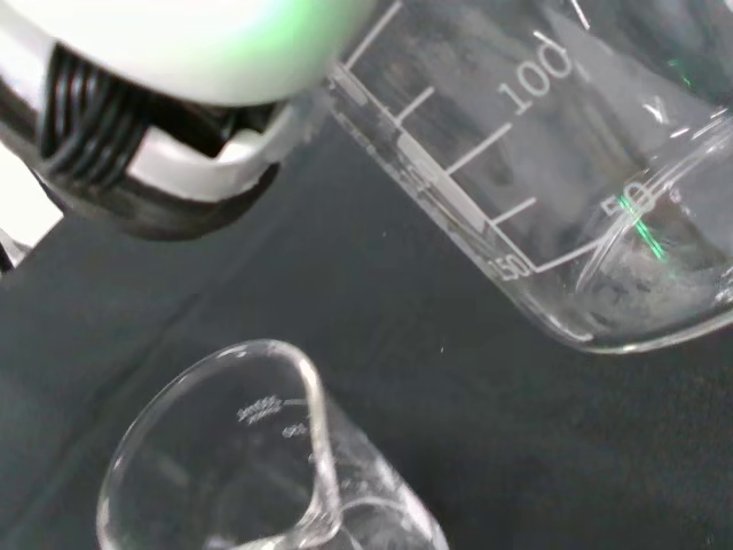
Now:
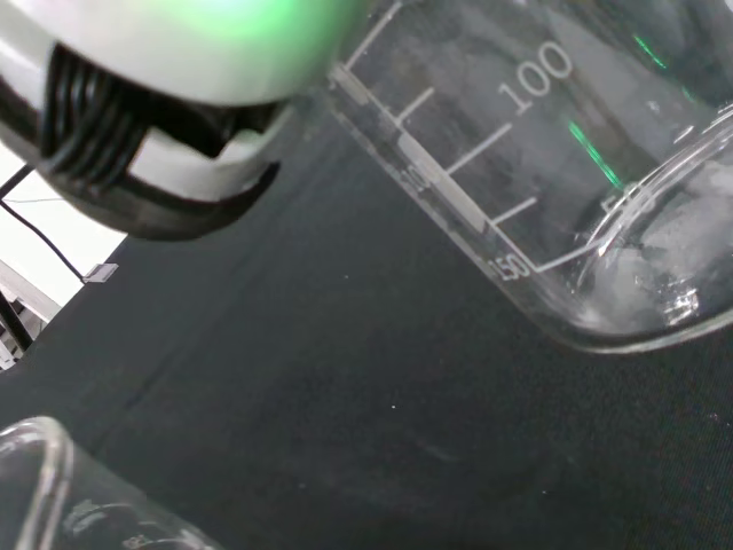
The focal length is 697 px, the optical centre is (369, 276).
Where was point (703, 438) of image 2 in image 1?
[698, 390]
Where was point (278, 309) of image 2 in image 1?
[318, 253]
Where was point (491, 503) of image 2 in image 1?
[535, 425]
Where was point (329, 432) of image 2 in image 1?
[385, 362]
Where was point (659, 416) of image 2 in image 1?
[665, 373]
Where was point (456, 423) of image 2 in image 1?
[501, 365]
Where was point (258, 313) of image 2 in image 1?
[296, 254]
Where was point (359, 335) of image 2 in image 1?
[403, 285]
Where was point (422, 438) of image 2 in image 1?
[471, 374]
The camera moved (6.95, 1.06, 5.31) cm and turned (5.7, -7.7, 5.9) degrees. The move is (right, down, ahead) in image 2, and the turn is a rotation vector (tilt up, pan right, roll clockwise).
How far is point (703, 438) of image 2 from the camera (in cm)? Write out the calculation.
Same point in image 1: (698, 390)
Lens distortion: small
Without the rotation = (698, 390) rotated by (-5.7, 7.7, -5.9) degrees = (845, 431)
Disparity in x = 845 − 703 = 142 px
Pixels from centre = 845 − 369 = 476 px
Depth = (focal length × move right − pixels from centre × move ahead) ÷ disparity = (697 × 6.95 − 476 × 5.31) ÷ 142 = (4844.15 − 2527.56) ÷ 142 = 2316.59 ÷ 142 = 16.3 cm
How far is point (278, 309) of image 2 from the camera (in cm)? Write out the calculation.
Same point in image 1: (318, 253)
Lens distortion: small
Without the rotation = (318, 253) rotated by (-5.7, 7.7, -5.9) degrees = (413, 323)
Disparity in x = 413 − 278 = 135 px
Pixels from centre = 413 − 369 = 44 px
Depth = (focal length × move right − pixels from centre × move ahead) ÷ disparity = (697 × 6.95 − 44 × 5.31) ÷ 135 = (4844.15 − 233.64) ÷ 135 = 4610.51 ÷ 135 = 34.2 cm
